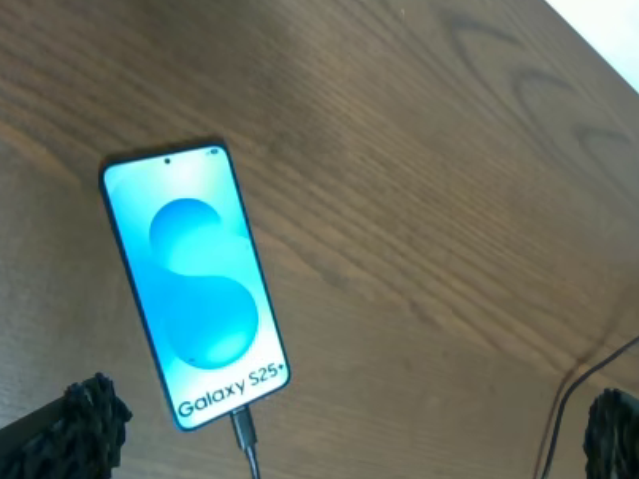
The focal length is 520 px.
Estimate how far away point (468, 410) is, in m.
0.428
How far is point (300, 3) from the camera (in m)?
0.361
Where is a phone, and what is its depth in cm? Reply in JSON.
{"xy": [172, 195], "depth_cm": 29.5}
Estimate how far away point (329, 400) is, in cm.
35.5
